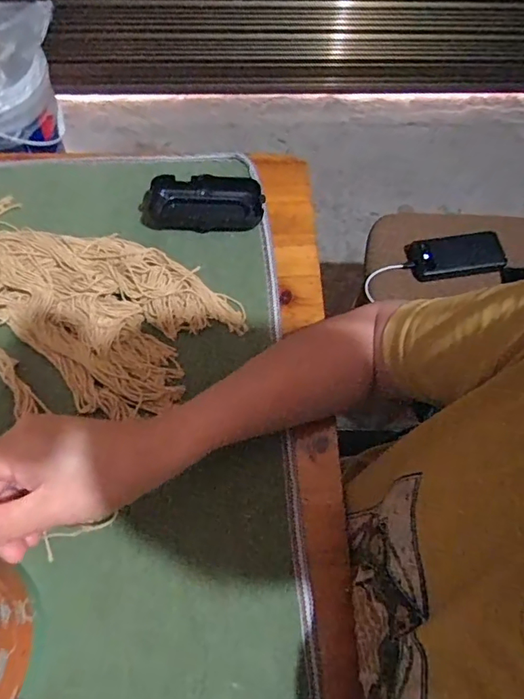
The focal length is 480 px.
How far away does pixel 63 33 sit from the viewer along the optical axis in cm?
139.2

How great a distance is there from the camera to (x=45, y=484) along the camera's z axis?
0.259 metres

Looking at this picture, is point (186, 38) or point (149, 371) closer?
point (149, 371)

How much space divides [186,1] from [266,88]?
0.333 m

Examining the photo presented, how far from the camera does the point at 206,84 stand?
1.549 m

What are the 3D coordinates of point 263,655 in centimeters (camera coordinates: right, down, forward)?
(0.1, 21.8, 34.0)

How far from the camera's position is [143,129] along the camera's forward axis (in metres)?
1.519

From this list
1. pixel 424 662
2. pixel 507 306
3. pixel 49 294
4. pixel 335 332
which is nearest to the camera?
pixel 424 662

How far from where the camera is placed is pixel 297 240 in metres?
0.498

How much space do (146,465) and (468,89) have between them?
5.760ft

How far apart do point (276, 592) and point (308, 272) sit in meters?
0.289

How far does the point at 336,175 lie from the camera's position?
1.483 metres

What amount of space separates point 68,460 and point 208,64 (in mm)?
1559

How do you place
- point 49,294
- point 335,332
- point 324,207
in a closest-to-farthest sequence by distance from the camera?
point 335,332
point 49,294
point 324,207

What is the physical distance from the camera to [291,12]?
1.384m

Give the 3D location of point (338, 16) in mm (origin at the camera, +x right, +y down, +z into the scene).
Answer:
(229, -999, 1437)

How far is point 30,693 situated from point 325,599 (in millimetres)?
216

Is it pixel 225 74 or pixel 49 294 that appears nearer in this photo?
pixel 49 294

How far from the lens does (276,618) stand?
351 millimetres

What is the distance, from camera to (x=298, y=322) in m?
0.459

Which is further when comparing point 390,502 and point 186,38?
point 186,38

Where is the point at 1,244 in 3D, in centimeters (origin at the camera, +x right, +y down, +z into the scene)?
(-23.4, -9.4, 42.8)

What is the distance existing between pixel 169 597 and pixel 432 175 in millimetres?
1461
